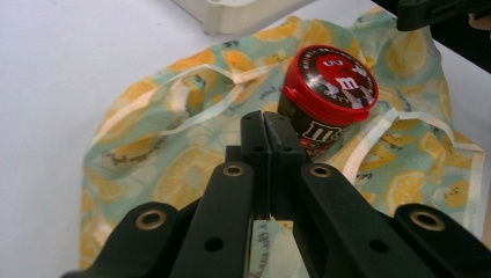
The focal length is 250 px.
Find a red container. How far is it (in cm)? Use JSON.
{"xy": [329, 95], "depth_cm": 16.0}
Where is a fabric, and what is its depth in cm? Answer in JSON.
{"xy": [193, 96], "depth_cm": 17.2}
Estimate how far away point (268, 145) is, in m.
0.09
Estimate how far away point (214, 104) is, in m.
0.18
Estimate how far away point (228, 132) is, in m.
0.16
